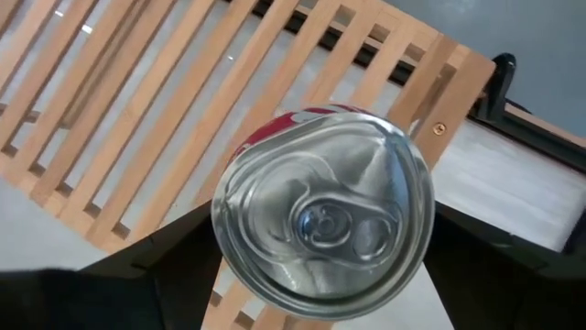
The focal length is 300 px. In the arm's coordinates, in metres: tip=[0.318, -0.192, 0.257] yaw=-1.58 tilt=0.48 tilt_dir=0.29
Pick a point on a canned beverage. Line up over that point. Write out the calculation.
Canned beverage: at (322, 203)
Spot straight below the gripper: (321, 216)
Offset right in the image ≈ 0.002 m
Offset up in the image ≈ 0.006 m
Image right, in the arm's axes = (cos(yaw), sin(yaw)) = (cos(-1.58), sin(-1.58)) = (-0.009, -1.000)
Image up, in the arm's axes = (-sin(yaw), cos(yaw)) = (1.000, -0.009)
Move = offset right × image right + offset up × image up = 0.002 × (-0.009, -1.000) + 0.006 × (1.000, -0.009) = (0.006, -0.002) m
Goal = tip + move = (0.318, -0.192) + (0.006, -0.002) = (0.324, -0.194) m
Distance to move = √(0.006² + (-0.002)²) = 0.006 m
Lined up before the move (within 0.02 m)? 0.006 < 0.02, so yes
